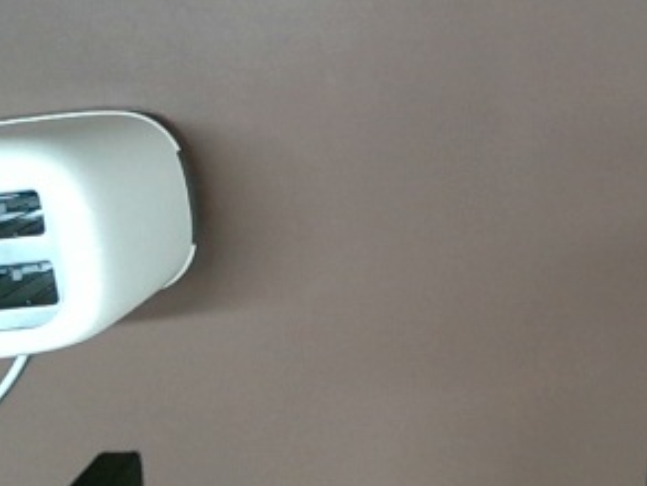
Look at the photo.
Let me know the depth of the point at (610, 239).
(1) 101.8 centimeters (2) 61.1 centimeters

2

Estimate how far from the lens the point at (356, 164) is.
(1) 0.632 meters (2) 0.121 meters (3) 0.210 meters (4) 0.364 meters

1

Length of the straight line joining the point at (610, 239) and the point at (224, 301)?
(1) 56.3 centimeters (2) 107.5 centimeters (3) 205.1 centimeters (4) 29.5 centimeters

4

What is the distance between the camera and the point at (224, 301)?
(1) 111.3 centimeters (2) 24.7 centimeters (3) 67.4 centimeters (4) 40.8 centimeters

3

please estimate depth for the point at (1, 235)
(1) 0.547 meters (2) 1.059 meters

1

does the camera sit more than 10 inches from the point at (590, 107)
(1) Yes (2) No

1

